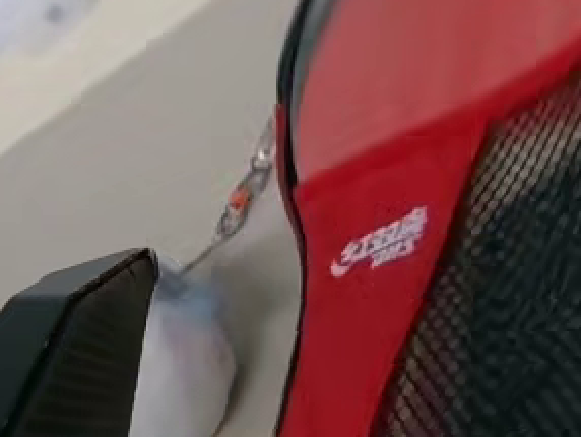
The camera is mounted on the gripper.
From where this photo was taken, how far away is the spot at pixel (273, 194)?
It's roughly 0.320 m from the lens.
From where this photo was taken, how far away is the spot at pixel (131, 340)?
It's roughly 0.097 m from the lens.
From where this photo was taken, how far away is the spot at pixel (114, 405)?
It's roughly 0.090 m from the lens.
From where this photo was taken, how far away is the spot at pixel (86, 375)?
It's roughly 0.081 m from the lens.
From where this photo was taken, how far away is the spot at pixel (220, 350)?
It's roughly 0.261 m from the lens.
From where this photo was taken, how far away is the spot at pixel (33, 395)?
It's roughly 0.069 m from the lens.
